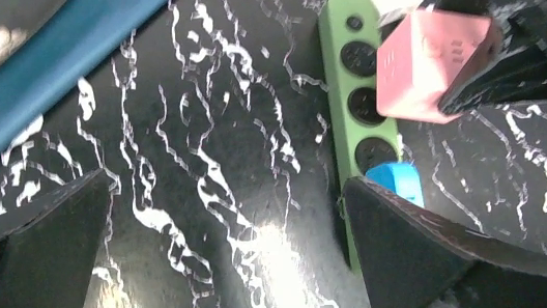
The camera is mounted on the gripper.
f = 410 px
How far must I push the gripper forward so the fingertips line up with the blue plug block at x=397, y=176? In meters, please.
Still 0.065 m.
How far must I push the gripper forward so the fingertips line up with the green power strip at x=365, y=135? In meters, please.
Still 0.131 m.
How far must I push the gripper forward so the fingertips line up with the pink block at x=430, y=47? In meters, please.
Still 0.133 m.
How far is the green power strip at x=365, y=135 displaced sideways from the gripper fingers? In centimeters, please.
Approximately 11.0 cm to the right.
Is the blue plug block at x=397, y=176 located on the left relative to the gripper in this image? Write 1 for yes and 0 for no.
0
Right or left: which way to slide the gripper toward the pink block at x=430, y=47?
Right!
